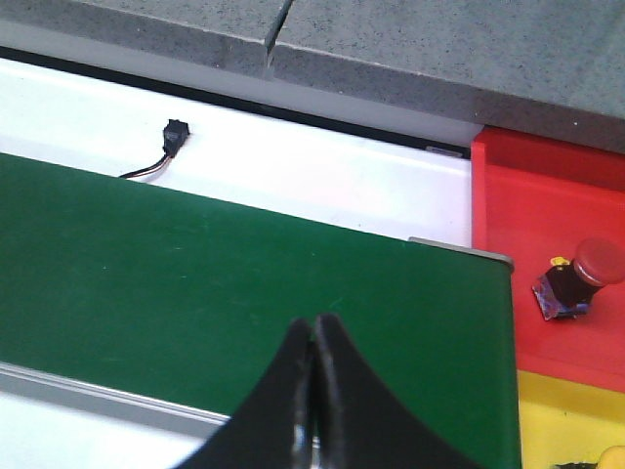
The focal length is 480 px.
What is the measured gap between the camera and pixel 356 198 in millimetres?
463

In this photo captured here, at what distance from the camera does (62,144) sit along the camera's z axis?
18.54 inches

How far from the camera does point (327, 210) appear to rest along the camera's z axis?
45.1 centimetres

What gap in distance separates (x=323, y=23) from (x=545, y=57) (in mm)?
218

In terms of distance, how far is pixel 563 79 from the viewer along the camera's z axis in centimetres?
45.0

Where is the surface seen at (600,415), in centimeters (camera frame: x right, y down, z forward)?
(20.8, 14.0, 35.3)

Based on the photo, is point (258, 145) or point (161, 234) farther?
point (258, 145)

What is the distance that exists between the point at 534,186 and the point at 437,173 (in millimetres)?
99

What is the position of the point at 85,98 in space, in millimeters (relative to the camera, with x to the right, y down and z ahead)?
(-245, -134, 514)

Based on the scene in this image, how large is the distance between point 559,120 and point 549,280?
15.2cm

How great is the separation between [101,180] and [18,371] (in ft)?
0.47

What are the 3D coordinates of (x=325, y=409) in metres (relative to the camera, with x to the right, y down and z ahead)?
(0.002, 0.033, 0.085)

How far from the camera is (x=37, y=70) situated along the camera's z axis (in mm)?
533

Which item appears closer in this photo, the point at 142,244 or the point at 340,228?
the point at 142,244

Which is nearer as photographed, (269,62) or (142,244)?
(142,244)

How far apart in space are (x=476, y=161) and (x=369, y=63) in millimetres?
140

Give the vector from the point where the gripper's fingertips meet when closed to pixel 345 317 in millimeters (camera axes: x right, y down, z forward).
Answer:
(19, 29, 198)

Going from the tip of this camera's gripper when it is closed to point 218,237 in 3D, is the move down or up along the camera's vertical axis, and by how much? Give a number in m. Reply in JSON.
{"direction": "up", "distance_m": 0.022}

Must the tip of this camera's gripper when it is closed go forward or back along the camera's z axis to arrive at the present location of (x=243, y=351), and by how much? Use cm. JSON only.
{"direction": "forward", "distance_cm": 17.9}

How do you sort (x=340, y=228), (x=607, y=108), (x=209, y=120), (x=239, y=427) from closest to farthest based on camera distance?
(x=239, y=427) < (x=340, y=228) < (x=607, y=108) < (x=209, y=120)

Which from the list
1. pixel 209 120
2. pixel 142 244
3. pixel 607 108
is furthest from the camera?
pixel 209 120

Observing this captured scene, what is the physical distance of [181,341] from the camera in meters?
0.30

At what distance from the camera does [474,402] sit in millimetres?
290

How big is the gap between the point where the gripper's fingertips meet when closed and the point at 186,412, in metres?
0.19

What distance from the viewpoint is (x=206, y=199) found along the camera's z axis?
1.181 ft

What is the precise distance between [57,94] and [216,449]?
546 millimetres

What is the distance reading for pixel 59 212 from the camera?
0.34 m
